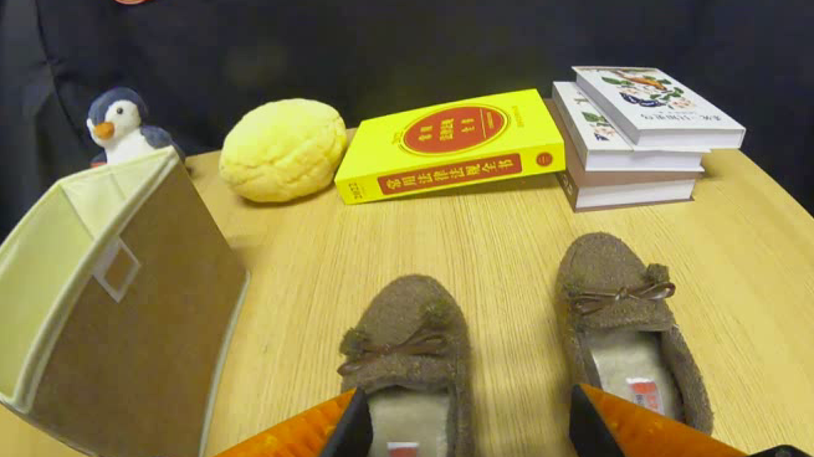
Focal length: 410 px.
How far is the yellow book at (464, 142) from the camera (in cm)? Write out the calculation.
True size ≈ 26.7 cm
Endpoints: (342, 162), (557, 128)
Size in pixels = sqrt((557 - 342)^2 + (162 - 128)^2) = 218 px
Distance from the camera = focal length * true size / size in pixels = 410 * 26.7 / 218 = 50.2 cm
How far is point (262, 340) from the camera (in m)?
0.314
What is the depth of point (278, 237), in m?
0.441
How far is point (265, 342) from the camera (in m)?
0.314
